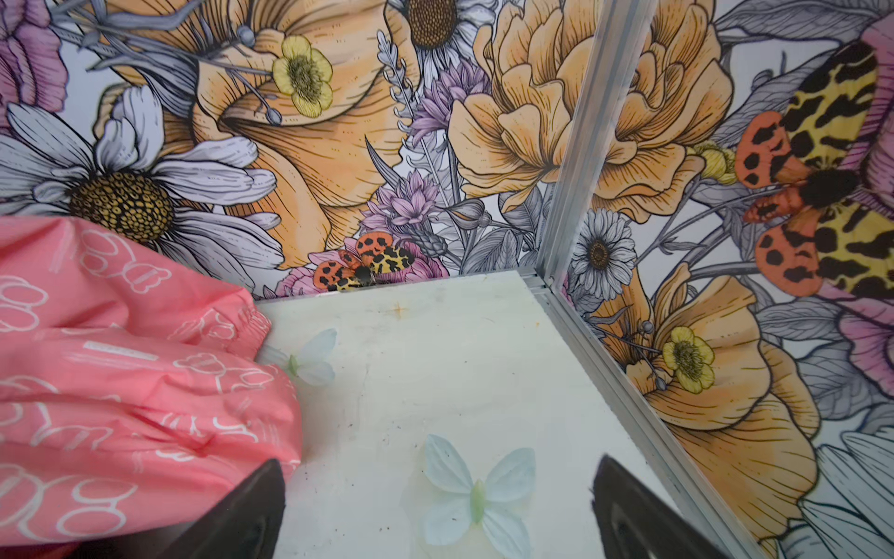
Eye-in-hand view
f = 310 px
1. Are the gripper fingertips closer than 0.4m to the pink garment at (144, 414)?
yes
